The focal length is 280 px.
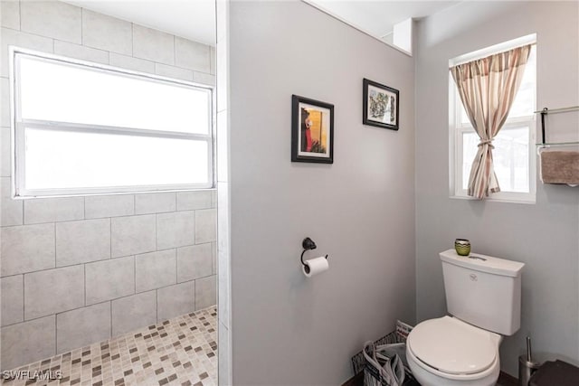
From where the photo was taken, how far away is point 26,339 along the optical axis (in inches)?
77.4

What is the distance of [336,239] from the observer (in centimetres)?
174

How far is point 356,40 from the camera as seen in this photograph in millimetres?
1807

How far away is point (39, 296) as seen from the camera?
2004mm

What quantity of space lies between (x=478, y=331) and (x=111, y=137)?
3.01 metres

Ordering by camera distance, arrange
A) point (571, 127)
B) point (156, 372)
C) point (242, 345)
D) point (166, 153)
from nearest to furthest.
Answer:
point (242, 345) → point (571, 127) → point (156, 372) → point (166, 153)

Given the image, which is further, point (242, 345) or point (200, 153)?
point (200, 153)

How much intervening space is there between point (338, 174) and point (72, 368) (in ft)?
7.51

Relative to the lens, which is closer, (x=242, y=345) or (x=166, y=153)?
(x=242, y=345)

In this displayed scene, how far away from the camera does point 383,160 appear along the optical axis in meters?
2.04

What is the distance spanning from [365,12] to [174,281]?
2827 millimetres

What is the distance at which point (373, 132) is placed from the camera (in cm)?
195

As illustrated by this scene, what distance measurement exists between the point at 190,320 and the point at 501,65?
3215 mm

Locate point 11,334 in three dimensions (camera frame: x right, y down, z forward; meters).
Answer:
(-1.92, 0.98, 1.92)

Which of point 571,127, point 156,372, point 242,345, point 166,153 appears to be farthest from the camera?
point 166,153

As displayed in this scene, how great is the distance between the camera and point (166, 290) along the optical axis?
2.58 metres

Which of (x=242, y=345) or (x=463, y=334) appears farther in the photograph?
(x=463, y=334)

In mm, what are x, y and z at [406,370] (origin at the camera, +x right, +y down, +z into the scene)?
(747, 1131, 1774)

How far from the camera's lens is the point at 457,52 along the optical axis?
2.05 metres

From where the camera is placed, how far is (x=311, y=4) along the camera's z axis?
155 centimetres

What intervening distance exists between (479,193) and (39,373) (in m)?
3.25

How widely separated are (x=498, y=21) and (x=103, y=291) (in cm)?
350

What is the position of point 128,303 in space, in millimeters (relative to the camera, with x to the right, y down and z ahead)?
(-1375, 940, 2369)
